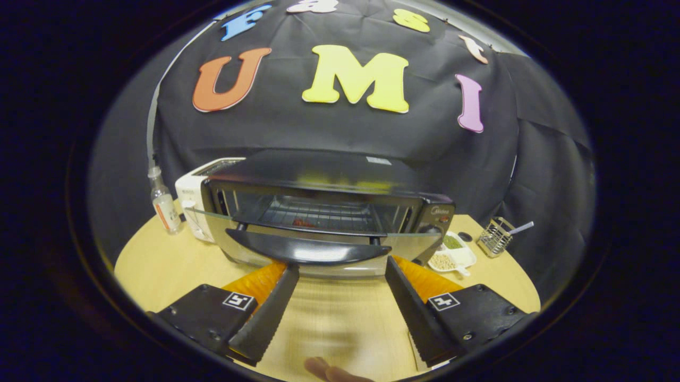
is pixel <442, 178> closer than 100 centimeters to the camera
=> yes
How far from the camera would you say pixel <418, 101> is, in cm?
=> 47.1 centimeters
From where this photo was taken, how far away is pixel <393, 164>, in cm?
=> 33.6 centimeters
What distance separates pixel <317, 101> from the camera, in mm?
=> 449 millimeters
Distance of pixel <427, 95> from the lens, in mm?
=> 462 millimeters
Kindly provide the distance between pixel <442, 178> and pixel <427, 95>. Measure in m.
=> 0.372 meters
